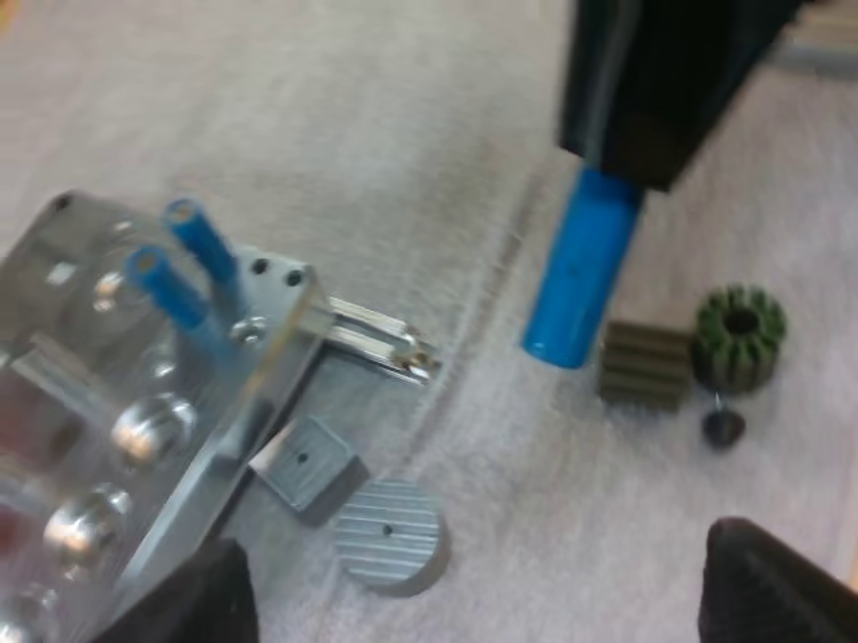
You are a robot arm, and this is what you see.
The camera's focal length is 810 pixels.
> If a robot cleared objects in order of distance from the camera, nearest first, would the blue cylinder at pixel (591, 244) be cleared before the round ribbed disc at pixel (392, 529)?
yes
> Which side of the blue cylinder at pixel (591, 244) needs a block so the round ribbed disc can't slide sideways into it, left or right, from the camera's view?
left
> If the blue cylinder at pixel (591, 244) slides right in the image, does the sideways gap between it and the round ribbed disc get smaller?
no
